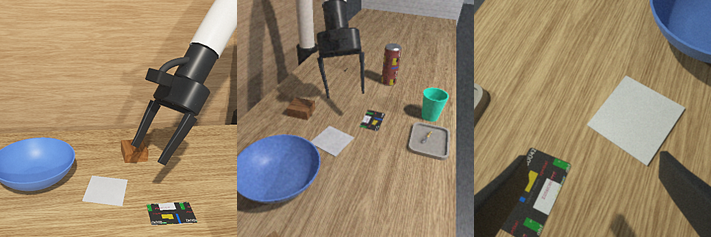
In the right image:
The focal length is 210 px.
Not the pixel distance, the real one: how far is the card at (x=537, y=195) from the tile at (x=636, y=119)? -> 13.6 centimetres
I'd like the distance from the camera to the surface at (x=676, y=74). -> 25.3 centimetres
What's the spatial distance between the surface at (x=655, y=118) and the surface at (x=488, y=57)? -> 25.1 centimetres
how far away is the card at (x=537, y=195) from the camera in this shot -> 21.9 centimetres
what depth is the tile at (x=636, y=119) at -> 23.5 centimetres
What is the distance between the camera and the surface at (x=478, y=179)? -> 23.5 centimetres
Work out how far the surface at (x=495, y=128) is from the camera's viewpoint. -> 25.8 centimetres
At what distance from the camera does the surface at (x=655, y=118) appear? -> 23.2 centimetres
